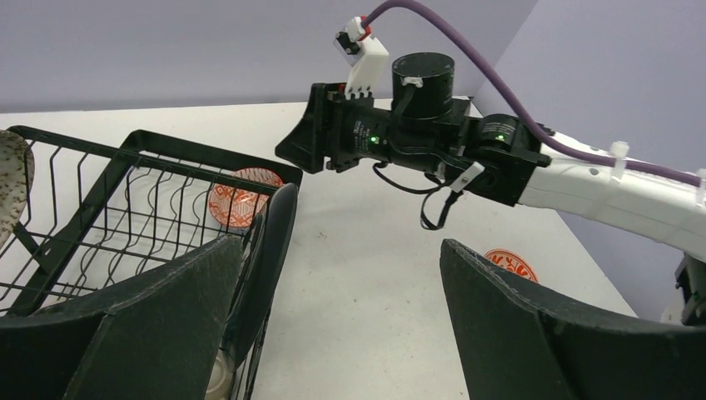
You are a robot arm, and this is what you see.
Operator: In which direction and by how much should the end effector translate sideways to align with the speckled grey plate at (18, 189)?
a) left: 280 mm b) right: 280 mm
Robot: a)
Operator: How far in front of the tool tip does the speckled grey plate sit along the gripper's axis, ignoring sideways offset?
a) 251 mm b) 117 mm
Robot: b)
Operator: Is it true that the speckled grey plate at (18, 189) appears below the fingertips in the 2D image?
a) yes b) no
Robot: b)
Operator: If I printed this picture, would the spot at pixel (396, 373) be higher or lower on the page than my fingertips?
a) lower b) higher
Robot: a)
